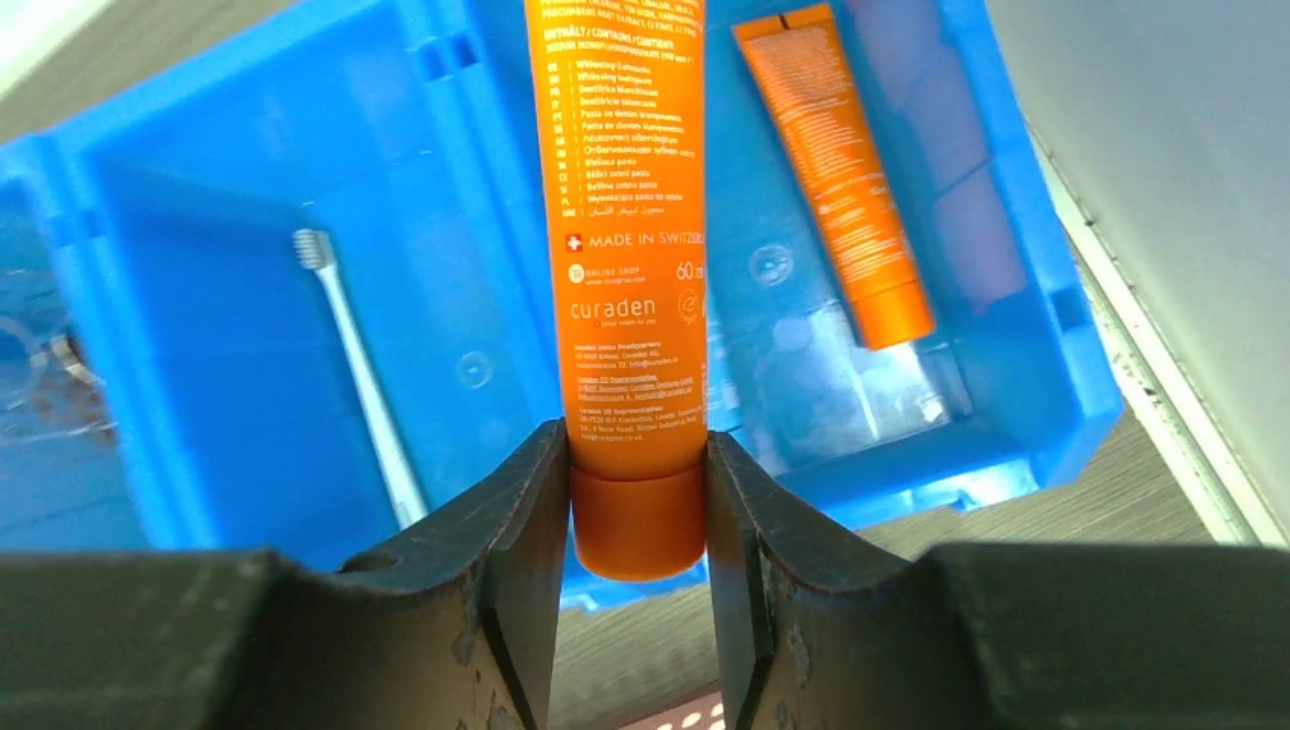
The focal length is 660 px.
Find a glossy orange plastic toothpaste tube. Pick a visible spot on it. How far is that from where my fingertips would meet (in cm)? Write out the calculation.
Where the fingertips would meet: pixel (634, 441), depth ≈ 14.9 cm
Glossy orange plastic toothpaste tube: pixel (615, 52), depth ≈ 11.2 cm
Ahead = object depth − fingertip depth = 11.2 − 14.9 = -3.7 cm
Right of the fingertips ≈ -0.3 cm
Down from the fingertips ≈ -7.0 cm
Distance = √(ahead² + right² + down²) = √((-3.7)² + (-0.3)² + (-7.0)²) = 7.9 cm
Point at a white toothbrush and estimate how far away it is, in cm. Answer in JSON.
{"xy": [315, 254], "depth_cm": 32.3}
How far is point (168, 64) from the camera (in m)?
0.348
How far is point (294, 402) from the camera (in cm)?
29.8
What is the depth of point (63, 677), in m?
0.030
